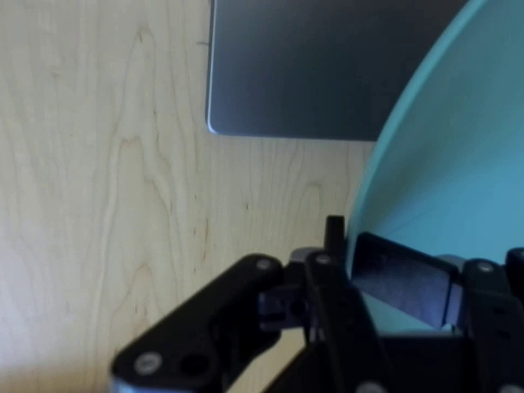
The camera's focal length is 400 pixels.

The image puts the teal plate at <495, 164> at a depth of 15.5 cm.
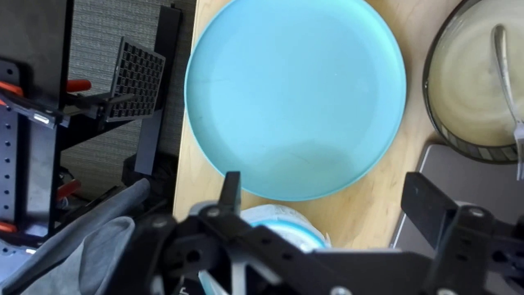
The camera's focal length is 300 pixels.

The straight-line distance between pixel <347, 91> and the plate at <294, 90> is 6.6 cm.
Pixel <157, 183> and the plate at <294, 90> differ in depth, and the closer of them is the plate at <294, 90>.
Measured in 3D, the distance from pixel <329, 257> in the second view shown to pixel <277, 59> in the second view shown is 31.0 cm.
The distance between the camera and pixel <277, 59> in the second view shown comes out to 36.7 cm.
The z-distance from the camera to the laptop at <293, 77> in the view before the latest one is 26.6 cm.
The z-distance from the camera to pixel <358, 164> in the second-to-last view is 32.0 cm.
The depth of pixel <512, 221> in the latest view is 40.7 cm.
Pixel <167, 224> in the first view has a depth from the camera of 29.2 cm.
